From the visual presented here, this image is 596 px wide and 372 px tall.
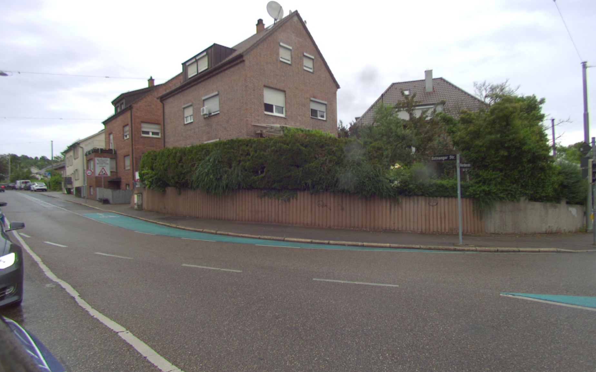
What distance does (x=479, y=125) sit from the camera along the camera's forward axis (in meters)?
13.5

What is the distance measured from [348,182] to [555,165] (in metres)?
9.55

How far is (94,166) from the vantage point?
2740 centimetres

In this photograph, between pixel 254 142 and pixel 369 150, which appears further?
pixel 254 142

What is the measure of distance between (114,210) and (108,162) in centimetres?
753

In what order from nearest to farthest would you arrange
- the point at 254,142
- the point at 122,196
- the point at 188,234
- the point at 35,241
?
1. the point at 35,241
2. the point at 188,234
3. the point at 254,142
4. the point at 122,196

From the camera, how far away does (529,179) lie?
1482 centimetres

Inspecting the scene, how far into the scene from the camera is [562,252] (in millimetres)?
10264

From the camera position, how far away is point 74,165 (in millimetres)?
41842

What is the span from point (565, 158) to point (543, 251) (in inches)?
350

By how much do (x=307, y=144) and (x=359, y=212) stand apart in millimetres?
3762

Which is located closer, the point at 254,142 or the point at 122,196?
the point at 254,142

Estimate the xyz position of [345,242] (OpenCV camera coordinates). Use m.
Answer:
(1.58, 1.83, 10.67)

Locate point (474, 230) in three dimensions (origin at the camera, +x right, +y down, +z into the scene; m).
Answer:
(7.88, 1.94, 14.60)

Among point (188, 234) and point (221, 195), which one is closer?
point (188, 234)

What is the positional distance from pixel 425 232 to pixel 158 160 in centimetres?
1481

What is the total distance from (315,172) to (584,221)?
14.9 metres

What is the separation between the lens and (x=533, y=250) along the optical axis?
33.3ft

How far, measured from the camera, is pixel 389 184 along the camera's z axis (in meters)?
14.1

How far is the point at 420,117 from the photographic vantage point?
2424 cm

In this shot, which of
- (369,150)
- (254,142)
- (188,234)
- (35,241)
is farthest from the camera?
(254,142)

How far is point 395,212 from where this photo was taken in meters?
14.3

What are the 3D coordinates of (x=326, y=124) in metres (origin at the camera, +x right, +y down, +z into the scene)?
(2.07, -4.34, 23.31)
